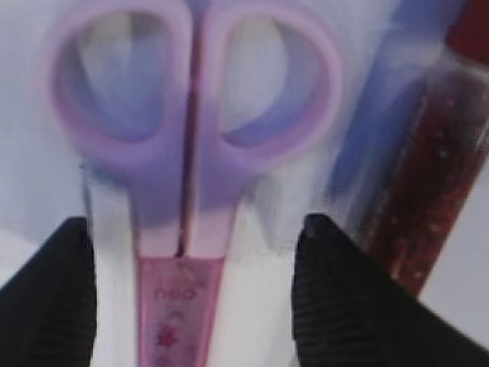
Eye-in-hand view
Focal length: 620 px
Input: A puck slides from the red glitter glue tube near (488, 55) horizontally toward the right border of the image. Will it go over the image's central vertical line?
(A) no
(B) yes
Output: A
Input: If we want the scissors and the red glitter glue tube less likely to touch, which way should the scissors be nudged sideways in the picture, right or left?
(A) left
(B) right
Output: A
